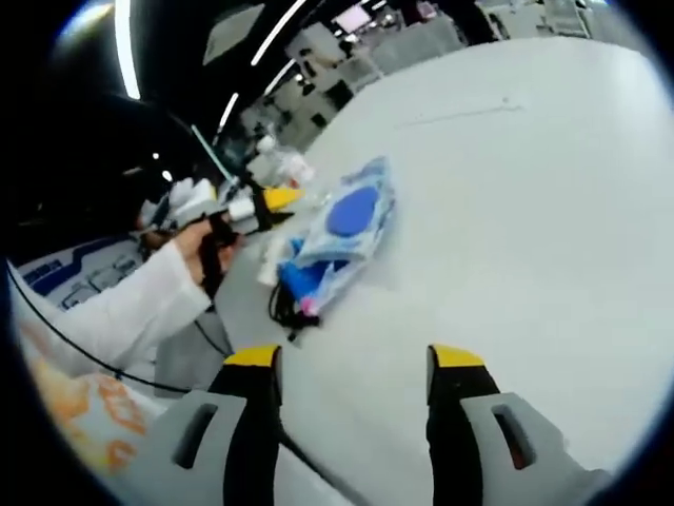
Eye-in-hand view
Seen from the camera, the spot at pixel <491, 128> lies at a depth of 10 inches.
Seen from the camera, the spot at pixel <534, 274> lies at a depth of 5 inches.
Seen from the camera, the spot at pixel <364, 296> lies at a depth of 10 inches.
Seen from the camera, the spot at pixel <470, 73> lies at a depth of 15 inches.
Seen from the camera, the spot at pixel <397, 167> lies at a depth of 14 inches.
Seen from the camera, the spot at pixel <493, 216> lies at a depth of 8 inches.
